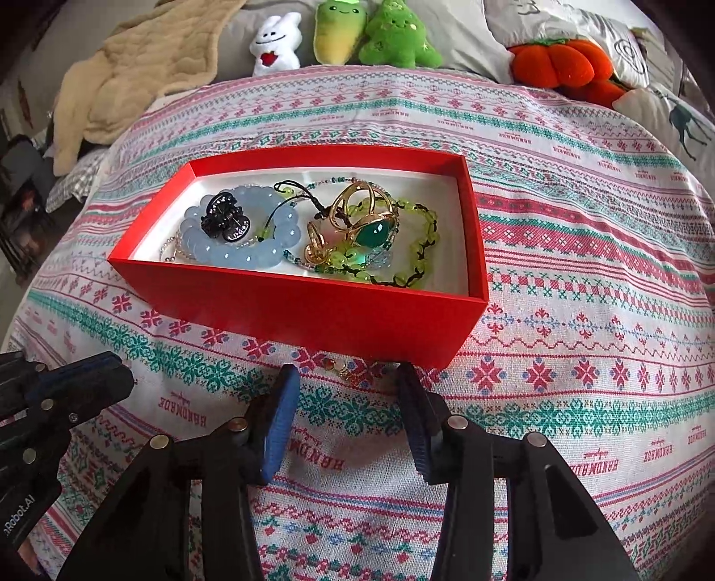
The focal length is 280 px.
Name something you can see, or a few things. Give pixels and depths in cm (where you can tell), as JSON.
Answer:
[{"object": "beige blanket", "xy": [134, 71]}, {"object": "orange pumpkin cushion", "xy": [558, 62]}, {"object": "green bead bracelet", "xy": [419, 250]}, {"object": "bedspread", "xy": [581, 250], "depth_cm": 14.1}]

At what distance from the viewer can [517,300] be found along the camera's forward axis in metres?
0.132

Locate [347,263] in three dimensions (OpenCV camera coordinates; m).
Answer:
(-0.001, -0.016, 0.111)

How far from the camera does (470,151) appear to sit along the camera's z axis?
0.209 metres

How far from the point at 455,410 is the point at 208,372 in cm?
11.8

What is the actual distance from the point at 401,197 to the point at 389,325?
0.069 m

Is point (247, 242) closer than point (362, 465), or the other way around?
point (362, 465)

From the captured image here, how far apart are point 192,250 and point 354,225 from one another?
0.082 metres

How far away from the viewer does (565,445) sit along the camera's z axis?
8.2 cm

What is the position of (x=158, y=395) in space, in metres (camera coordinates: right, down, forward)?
(-0.108, 0.053, 0.122)

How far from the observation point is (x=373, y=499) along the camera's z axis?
0.294 ft

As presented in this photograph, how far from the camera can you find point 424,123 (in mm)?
237

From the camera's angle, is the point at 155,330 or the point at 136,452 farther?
the point at 155,330

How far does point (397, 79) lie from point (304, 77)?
0.463 feet

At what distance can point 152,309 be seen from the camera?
15.3cm

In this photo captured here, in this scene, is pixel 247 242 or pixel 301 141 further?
pixel 301 141

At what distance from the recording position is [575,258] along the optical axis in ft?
0.461

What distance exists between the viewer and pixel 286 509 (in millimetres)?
89
